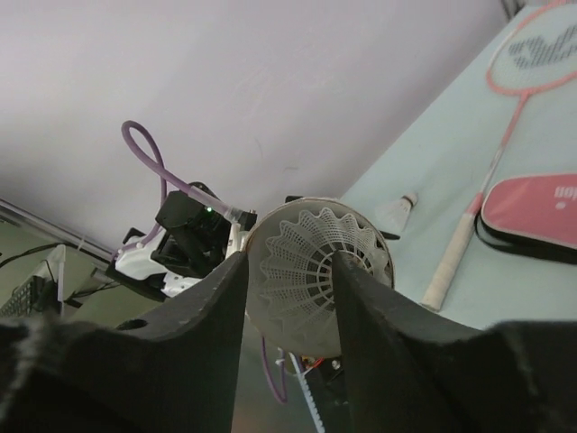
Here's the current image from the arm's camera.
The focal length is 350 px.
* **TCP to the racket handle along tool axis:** 15 cm
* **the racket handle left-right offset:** Right 21 cm
